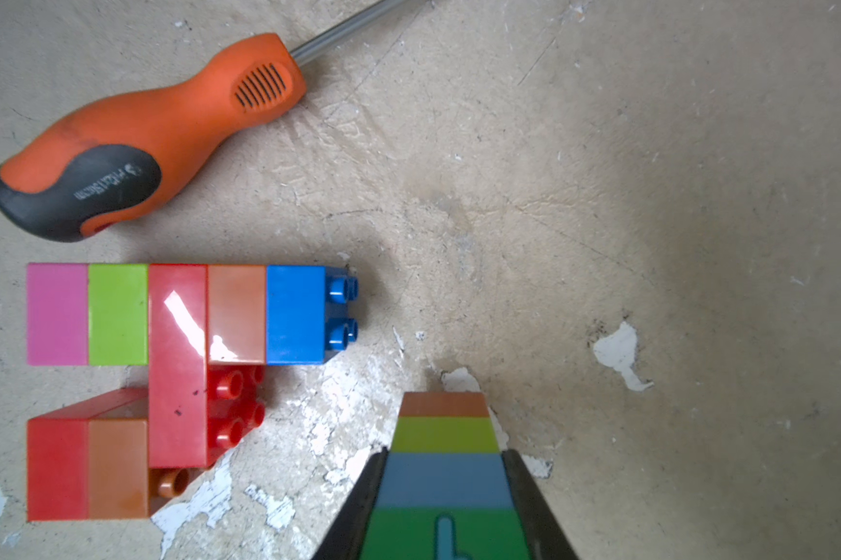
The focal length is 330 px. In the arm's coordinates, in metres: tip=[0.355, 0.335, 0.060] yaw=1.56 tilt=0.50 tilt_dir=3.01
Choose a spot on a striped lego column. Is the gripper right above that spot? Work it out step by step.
Striped lego column: at (443, 524)
Where the gripper would land: (441, 470)
Gap right in the picture ≈ -0.002 m
Gap up in the picture ≈ 0.006 m (as if seen from straight overhead; perspective puts the point's pixel below the landing spot)
Picture right, in the arm's axes = (cos(yaw), sin(yaw)) = (cos(1.56), sin(1.56)) = (0.011, 1.000)
Picture up, in the arm's axes = (-sin(yaw), cos(yaw)) = (-1.000, 0.011)
Move = gap right × picture right + gap up × picture up = -0.002 × (0.011, 1.000) + 0.006 × (-1.000, 0.011) = (-0.006, -0.002) m
Target = tip + move = (0.355, 0.335) + (-0.006, -0.002) = (0.349, 0.333) m
Distance to move = √((-0.006)² + (-0.002)²) = 0.006 m
Lined up (within 0.02 m)? 0.006 < 0.02, so yes
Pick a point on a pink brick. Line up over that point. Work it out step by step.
Pink brick: at (56, 283)
Where the gripper would land: (441, 470)
Gap right in the picture ≈ -0.125 m
Gap up in the picture ≈ 0.052 m
Picture right, in the arm's axes = (cos(yaw), sin(yaw)) = (cos(1.56), sin(1.56)) = (0.011, 1.000)
Picture up, in the arm's axes = (-sin(yaw), cos(yaw)) = (-1.000, 0.011)
Move = gap right × picture right + gap up × picture up = -0.125 × (0.011, 1.000) + 0.052 × (-1.000, 0.011) = (-0.053, -0.124) m
Target = tip + move = (0.355, 0.335) + (-0.053, -0.124) = (0.302, 0.211) m
Distance to move = √((-0.053)² + (-0.124)²) = 0.135 m
Lined up to begin with (within 0.02 m)? 0.135 ≥ 0.02, so no
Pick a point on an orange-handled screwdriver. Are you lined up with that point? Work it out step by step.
Orange-handled screwdriver: at (114, 160)
Where the gripper would land: (441, 470)
Gap right in the picture ≈ -0.108 m
Gap up in the picture ≈ 0.090 m
Picture right, in the arm's axes = (cos(yaw), sin(yaw)) = (cos(1.56), sin(1.56)) = (0.011, 1.000)
Picture up, in the arm's axes = (-sin(yaw), cos(yaw)) = (-1.000, 0.011)
Move = gap right × picture right + gap up × picture up = -0.108 × (0.011, 1.000) + 0.090 × (-1.000, 0.011) = (-0.091, -0.107) m
Target = tip + move = (0.355, 0.335) + (-0.091, -0.107) = (0.264, 0.228) m
Distance to move = √((-0.091)² + (-0.107)²) = 0.140 m
Lined up (within 0.02 m)? 0.140 ≥ 0.02, so no
